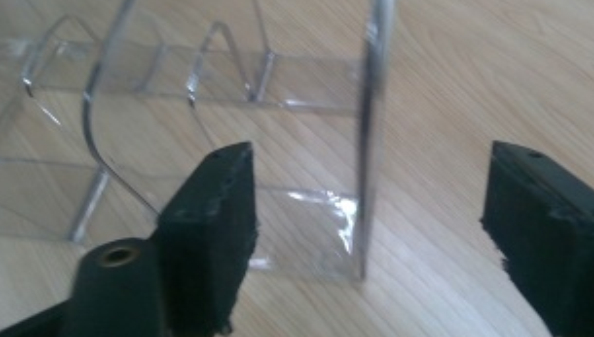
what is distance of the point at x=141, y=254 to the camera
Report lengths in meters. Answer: Estimated at 0.069m.
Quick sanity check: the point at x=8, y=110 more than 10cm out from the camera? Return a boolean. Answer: True
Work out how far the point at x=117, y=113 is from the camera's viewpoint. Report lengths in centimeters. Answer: Its depth is about 27.8cm.
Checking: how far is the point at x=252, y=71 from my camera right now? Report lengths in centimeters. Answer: 28.3cm, roughly.
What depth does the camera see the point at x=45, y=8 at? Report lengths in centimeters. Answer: Somewhere near 34.2cm.
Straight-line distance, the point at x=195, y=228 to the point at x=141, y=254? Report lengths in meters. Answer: 0.009m or so.
